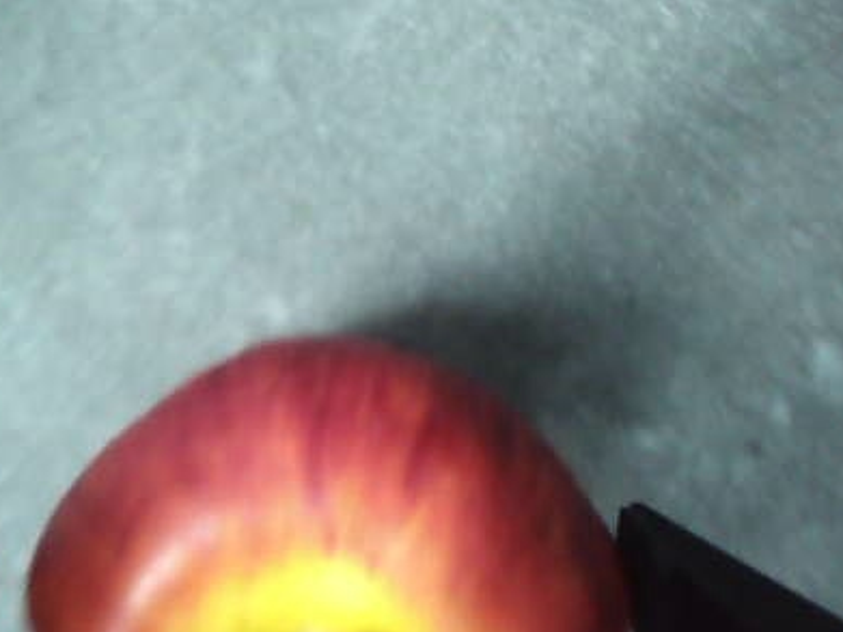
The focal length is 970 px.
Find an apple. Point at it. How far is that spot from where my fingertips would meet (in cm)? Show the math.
Where the fingertips would meet: at (303, 539), depth ≈ 12.3 cm
Apple: at (328, 600), depth ≈ 9.7 cm
Ahead = object depth - fingertip depth = 9.7 - 12.3 = -2.6 cm
Right of the fingertips ≈ 0.2 cm
Down from the fingertips ≈ 0.0 cm
Straight-line distance = sqrt(ahead^2 + right^2 + down^2) = sqrt((-2.6)^2 + 0.2^2 + 0.0^2) = 2.6 cm
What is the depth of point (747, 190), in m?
0.157
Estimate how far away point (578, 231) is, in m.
0.159
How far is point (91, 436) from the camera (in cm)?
16.5
